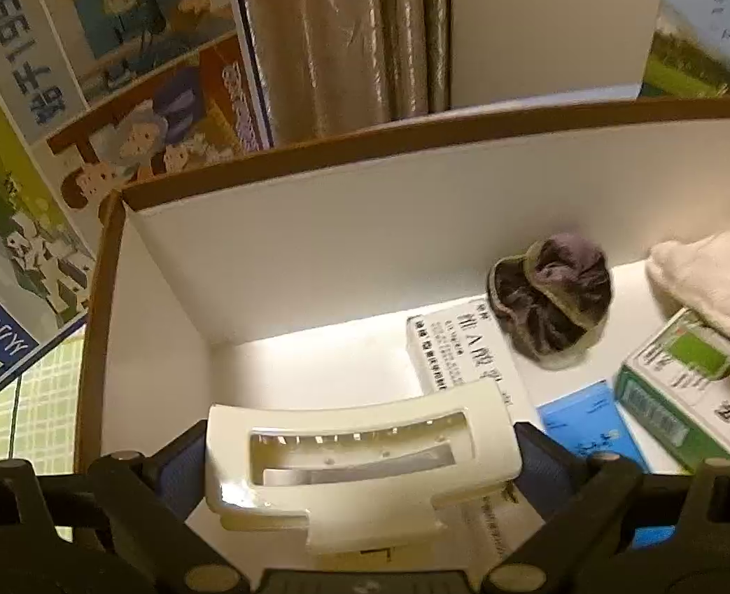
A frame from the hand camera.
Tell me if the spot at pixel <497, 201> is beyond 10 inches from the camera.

no

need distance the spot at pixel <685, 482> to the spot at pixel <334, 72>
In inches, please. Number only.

52.3

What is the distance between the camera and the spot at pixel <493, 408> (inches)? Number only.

5.4

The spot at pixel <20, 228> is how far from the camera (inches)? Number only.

8.4

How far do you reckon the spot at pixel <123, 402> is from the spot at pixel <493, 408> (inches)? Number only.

4.3

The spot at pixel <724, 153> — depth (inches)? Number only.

8.1

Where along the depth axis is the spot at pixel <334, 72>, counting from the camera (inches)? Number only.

49.3

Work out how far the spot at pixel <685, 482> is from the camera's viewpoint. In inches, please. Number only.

3.3

